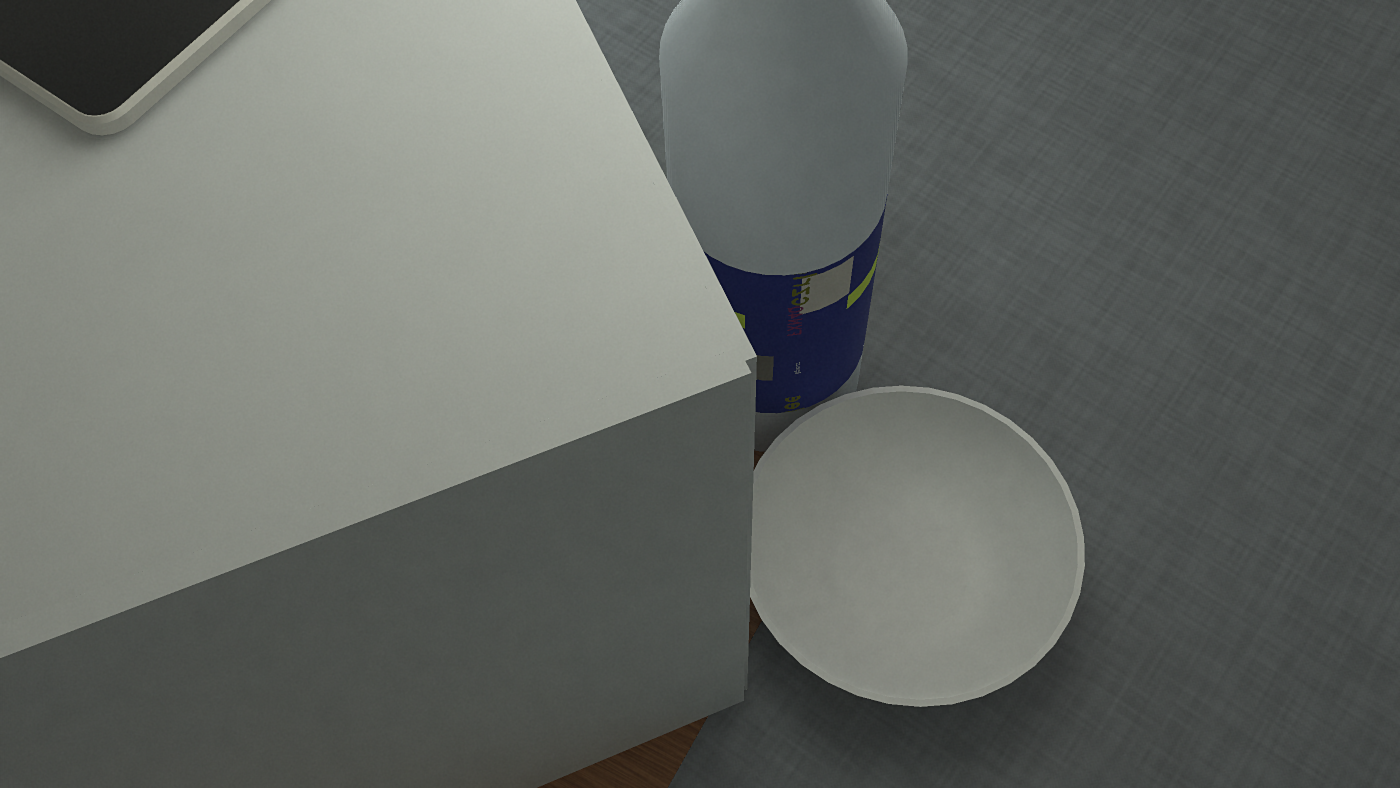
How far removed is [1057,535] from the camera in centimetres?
65.2

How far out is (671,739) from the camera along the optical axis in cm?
64.2

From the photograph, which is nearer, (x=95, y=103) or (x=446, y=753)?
(x=95, y=103)

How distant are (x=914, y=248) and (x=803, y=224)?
0.232 m

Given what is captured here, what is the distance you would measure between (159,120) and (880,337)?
396 mm

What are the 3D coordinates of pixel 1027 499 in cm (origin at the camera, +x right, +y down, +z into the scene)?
(14.8, 4.8, 66.8)

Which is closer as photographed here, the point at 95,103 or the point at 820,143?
the point at 95,103

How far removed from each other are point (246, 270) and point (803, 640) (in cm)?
32.1

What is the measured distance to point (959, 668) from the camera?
640mm

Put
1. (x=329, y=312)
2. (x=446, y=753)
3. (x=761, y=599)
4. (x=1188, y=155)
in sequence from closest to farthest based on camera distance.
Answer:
(x=329, y=312) < (x=446, y=753) < (x=761, y=599) < (x=1188, y=155)

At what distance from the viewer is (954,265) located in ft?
2.481

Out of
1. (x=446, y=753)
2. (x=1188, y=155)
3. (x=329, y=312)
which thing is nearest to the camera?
(x=329, y=312)

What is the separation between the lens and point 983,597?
66.5cm

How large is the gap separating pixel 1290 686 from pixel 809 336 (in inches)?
10.42

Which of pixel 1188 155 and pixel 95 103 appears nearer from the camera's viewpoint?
pixel 95 103

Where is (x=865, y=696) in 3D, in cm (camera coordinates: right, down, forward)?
(6.8, 12.4, 60.7)

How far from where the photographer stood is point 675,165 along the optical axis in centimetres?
55.0

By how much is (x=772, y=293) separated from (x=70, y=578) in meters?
0.297

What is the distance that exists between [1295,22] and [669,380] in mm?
594

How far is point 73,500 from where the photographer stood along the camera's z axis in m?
0.376

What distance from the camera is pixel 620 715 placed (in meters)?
0.595

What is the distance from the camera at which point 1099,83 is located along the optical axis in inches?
31.92

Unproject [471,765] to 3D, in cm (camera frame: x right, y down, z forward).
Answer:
(-8.8, 14.4, 57.2)
